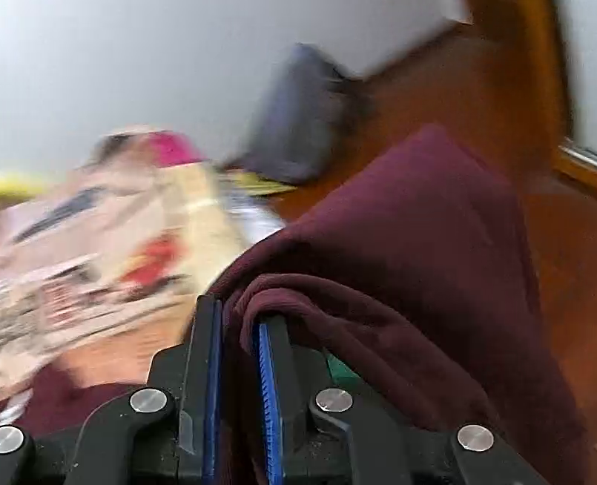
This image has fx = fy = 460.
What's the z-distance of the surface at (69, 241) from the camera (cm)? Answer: 73.6 centimeters
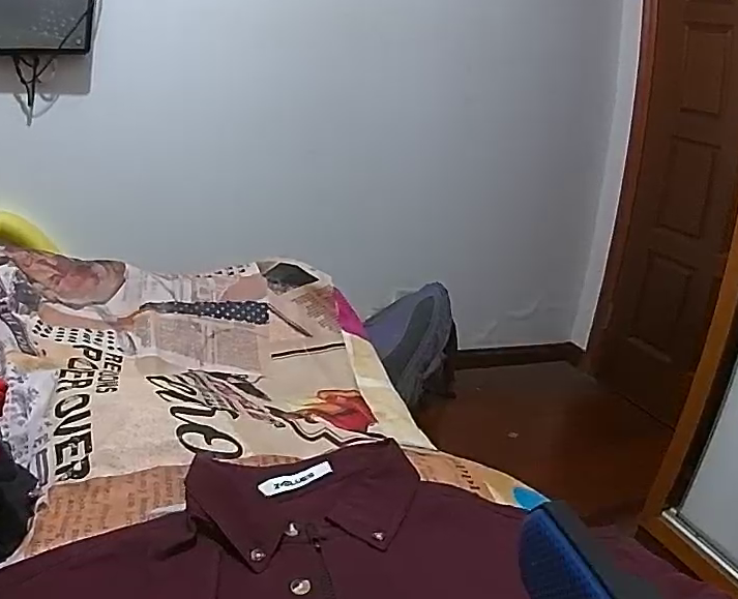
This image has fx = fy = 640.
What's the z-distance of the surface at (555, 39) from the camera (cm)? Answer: 204.7 centimeters
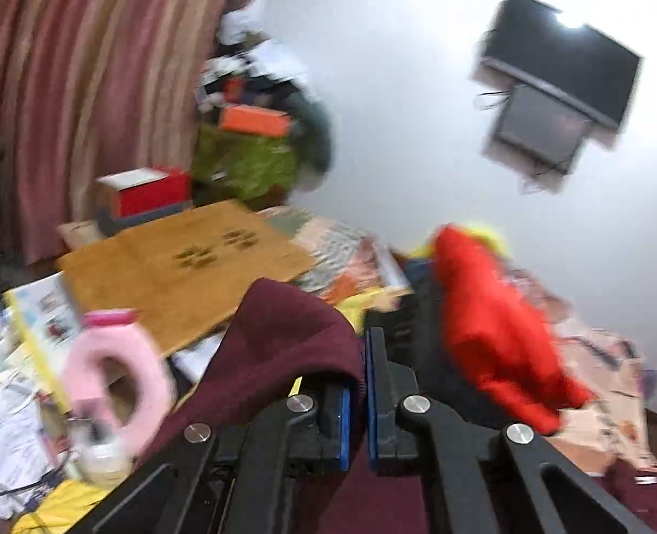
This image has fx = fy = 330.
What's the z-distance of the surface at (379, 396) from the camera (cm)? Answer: 8.6 centimeters
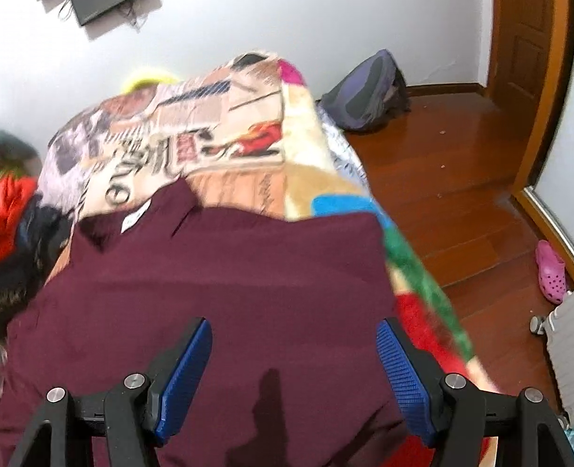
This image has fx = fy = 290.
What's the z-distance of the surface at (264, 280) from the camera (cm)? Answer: 23.1 centimeters
